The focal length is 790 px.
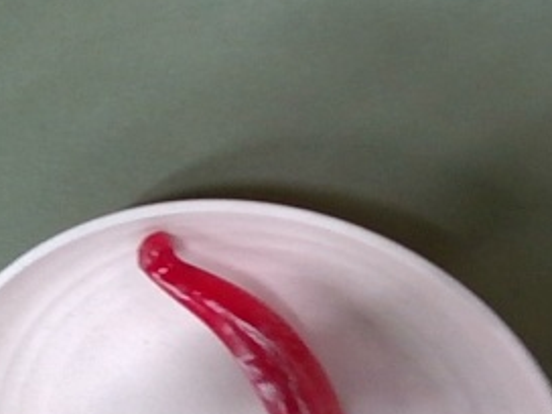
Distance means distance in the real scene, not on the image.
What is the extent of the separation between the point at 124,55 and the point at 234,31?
0.105ft

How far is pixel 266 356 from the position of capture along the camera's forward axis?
22.9cm

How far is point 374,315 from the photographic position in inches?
8.89

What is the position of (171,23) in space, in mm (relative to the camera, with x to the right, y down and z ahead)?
(-28, -50, 225)

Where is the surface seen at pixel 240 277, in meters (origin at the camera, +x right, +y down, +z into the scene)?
(-0.010, 0.020, 0.230)

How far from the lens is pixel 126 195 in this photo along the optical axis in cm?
24.2

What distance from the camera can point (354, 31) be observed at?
0.215 m

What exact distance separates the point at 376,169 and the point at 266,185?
32mm

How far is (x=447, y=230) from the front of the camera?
0.224 metres

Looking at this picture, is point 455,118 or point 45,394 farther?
point 45,394

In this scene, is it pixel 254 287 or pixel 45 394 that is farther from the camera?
pixel 45 394

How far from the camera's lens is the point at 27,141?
0.243m

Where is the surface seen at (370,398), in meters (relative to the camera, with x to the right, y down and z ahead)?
(0.029, 0.059, 0.236)

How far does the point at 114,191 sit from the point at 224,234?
4.1cm

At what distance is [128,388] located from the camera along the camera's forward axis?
25.1 cm

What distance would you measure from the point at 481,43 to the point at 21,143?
0.135m

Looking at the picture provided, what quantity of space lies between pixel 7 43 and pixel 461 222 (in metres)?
0.137

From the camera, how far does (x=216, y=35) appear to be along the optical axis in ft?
0.732

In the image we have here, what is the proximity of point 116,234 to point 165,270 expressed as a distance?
17mm

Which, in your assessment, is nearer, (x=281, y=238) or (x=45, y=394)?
(x=281, y=238)

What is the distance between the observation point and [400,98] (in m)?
0.217
